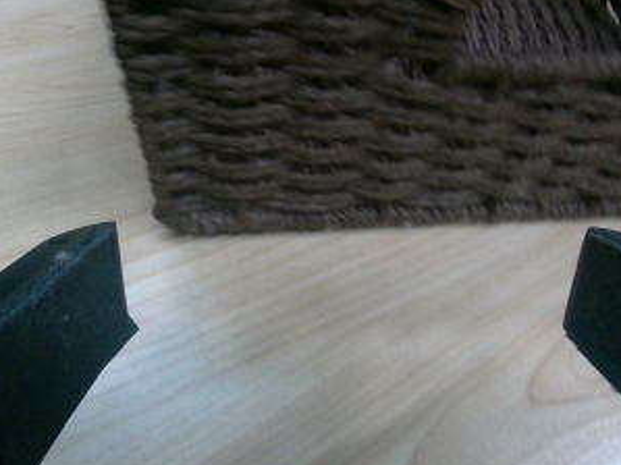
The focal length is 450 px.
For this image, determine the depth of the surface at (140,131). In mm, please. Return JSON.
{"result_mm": 135}

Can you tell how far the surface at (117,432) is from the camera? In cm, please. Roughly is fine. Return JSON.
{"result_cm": 13}

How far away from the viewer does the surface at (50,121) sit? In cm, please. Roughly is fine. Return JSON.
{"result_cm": 21}

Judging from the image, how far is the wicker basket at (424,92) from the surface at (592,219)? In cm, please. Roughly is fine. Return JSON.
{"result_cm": 11}

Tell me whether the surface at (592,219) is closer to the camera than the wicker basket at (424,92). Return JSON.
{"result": false}

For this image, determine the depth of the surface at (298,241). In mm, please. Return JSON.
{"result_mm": 178}

